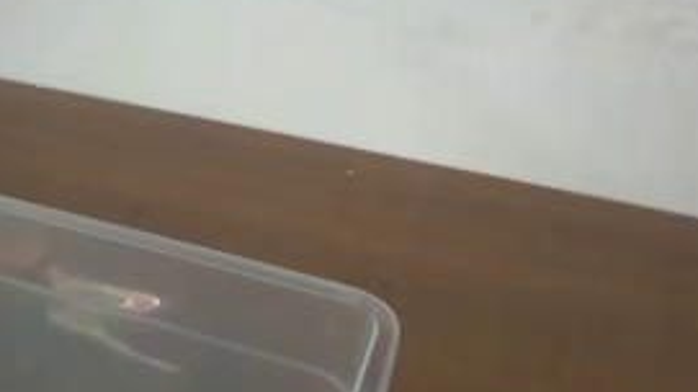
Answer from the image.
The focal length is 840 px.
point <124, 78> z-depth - 67 centimeters
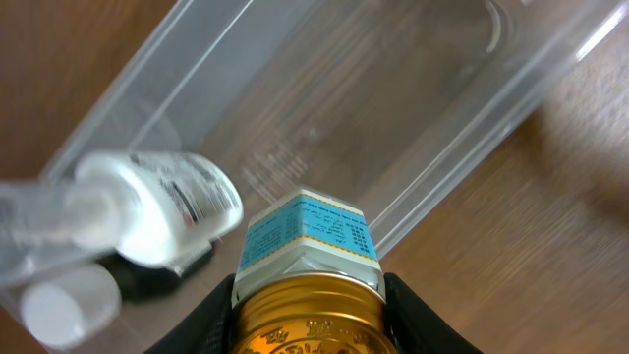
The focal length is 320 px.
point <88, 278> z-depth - 14 centimeters
